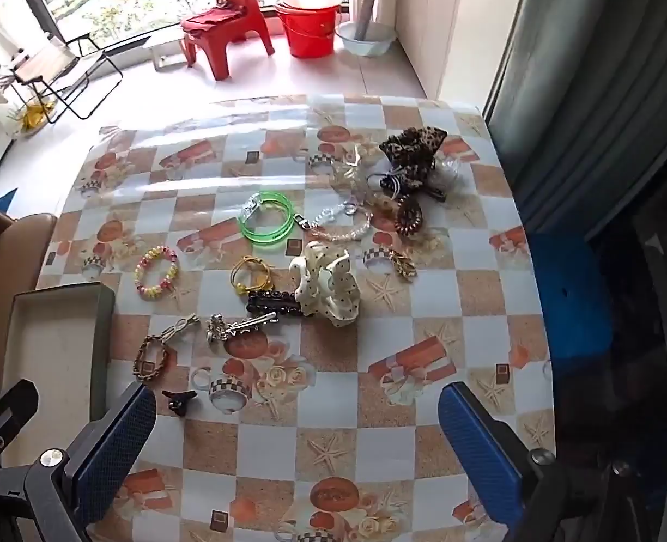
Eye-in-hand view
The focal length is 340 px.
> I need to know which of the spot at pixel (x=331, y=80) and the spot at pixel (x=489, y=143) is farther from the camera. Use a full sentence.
Of the pair the spot at pixel (x=331, y=80) and the spot at pixel (x=489, y=143), the one farther out is the spot at pixel (x=331, y=80).
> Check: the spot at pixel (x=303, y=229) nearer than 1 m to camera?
Yes.
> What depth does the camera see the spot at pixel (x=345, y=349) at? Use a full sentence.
Judging by eye, the spot at pixel (x=345, y=349) is 0.377 m from the camera.
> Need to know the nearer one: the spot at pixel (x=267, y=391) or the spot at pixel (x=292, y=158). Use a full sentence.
Of the spot at pixel (x=267, y=391) and the spot at pixel (x=292, y=158), the shallower in depth is the spot at pixel (x=267, y=391).
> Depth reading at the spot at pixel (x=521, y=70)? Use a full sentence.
The camera depth at the spot at pixel (x=521, y=70) is 0.402 m.
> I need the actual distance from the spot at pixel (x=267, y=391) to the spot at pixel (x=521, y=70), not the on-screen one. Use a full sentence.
The 3D distance between the spot at pixel (x=267, y=391) and the spot at pixel (x=521, y=70) comes to 0.595 m.
